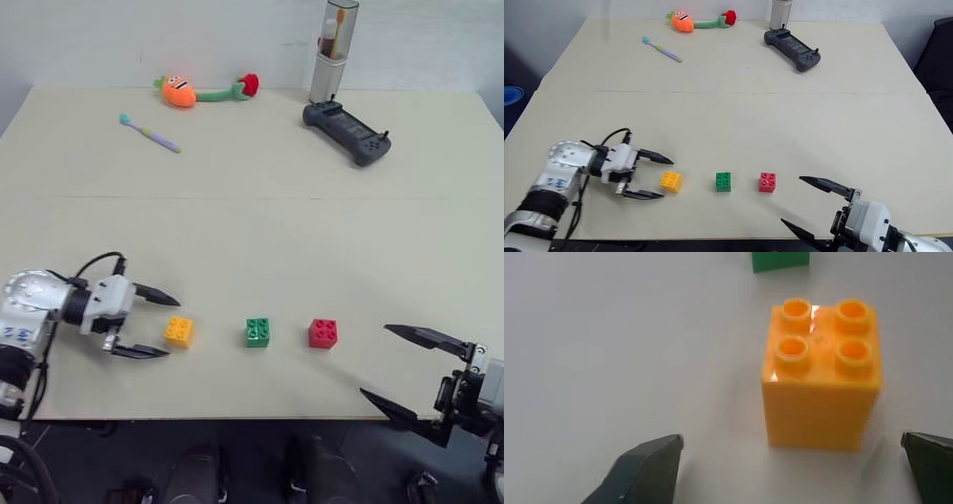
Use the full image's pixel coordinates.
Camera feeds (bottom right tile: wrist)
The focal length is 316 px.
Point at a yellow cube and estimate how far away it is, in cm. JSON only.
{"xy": [822, 378], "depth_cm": 8.3}
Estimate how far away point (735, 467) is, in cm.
10.7
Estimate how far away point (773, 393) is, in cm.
8.9
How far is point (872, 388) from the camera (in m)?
0.080
